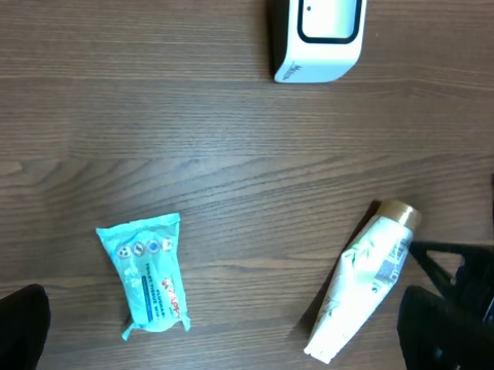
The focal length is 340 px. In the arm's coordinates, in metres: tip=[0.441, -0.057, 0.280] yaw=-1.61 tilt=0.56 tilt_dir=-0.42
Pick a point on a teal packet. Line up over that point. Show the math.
Teal packet: pixel (140, 242)
Spot straight below the gripper: (160, 231)
Offset right in the image ≈ -0.021 m
Offset up in the image ≈ -0.011 m
Image right, in the arm's axes = (cos(yaw), sin(yaw)) = (cos(-1.61), sin(-1.61)) = (-0.039, -0.999)
Image up, in the arm's axes = (-sin(yaw), cos(yaw)) = (0.999, -0.039)
Move = offset right · image right + offset up · image up = -0.021 · (-0.039, -0.999) + (-0.011) · (0.999, -0.039) = (-0.010, 0.021) m
Goal = tip + move = (0.441, -0.057) + (-0.010, 0.021) = (0.431, -0.036) m
Length of the move = √((-0.010)² + 0.021²) = 0.023 m
Lined up before moving (within 0.02 m)? 0.023 ≥ 0.02, so no
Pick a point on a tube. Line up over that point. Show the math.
Tube: pixel (372, 261)
Spot straight below the gripper: (160, 231)
Offset right in the image ≈ 0.244 m
Offset up in the image ≈ -0.035 m
Image right, in the arm's axes = (cos(yaw), sin(yaw)) = (cos(-1.61), sin(-1.61)) = (-0.039, -0.999)
Image up, in the arm's axes = (-sin(yaw), cos(yaw)) = (0.999, -0.039)
Move = offset right · image right + offset up · image up = 0.244 · (-0.039, -0.999) + (-0.035) · (0.999, -0.039) = (-0.044, -0.242) m
Goal = tip + move = (0.441, -0.057) + (-0.044, -0.242) = (0.397, -0.299) m
Length of the move = √((-0.044)² + (-0.242)²) = 0.246 m
Lined up before moving (within 0.02 m)? 0.246 ≥ 0.02, so no
